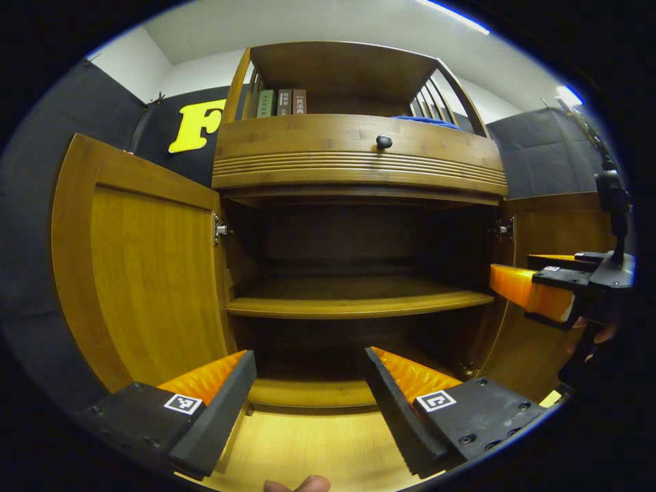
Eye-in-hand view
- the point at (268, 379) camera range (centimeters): 48.5
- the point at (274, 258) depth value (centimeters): 66.4
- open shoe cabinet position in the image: (357, 171)
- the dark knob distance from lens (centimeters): 30.0
